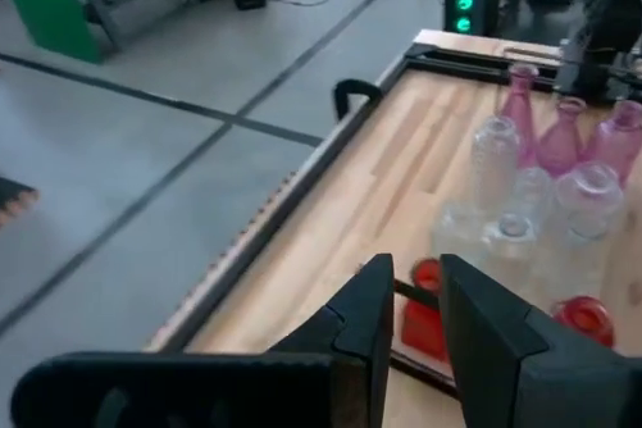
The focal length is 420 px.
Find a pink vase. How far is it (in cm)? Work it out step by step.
Pixel: (558, 150)
Opposite edges: (549, 129), (582, 146)
Span in pixels = sqrt((582 - 549)**2 + (146 - 129)**2) = 37 px
True span ~ 4.7 cm
Depth = focal length * true span / span in pixels = 420 * 4.7 / 37 = 53.4 cm
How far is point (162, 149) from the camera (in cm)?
221.2
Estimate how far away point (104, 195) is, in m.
2.002
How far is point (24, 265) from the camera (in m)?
1.741
